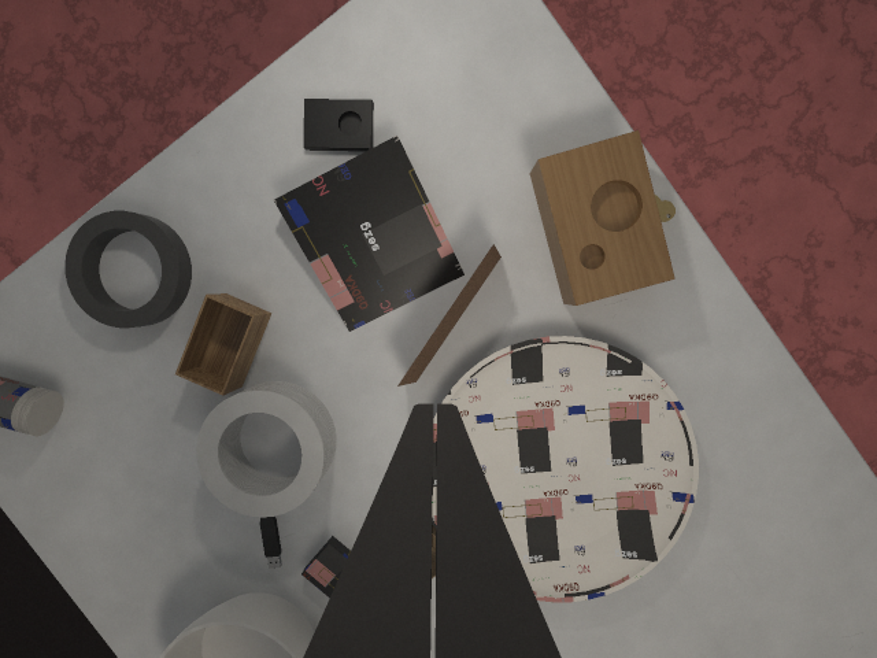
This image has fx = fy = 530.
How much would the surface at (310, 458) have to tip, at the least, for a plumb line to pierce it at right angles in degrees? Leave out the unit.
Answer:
0
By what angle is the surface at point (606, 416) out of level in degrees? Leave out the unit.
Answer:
0
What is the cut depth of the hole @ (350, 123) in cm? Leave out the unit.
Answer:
0.8
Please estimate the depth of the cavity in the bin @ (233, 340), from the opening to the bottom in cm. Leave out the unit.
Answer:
3.9
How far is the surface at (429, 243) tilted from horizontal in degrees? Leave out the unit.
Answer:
14
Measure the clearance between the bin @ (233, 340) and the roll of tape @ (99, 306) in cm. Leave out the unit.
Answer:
3.5
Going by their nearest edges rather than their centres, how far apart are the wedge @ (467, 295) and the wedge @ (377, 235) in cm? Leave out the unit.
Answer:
0.6
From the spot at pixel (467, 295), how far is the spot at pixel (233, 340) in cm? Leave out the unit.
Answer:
23.1
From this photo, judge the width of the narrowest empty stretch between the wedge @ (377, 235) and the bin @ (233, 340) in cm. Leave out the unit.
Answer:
5.9
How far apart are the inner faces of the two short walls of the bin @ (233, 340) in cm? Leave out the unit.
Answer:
7.4
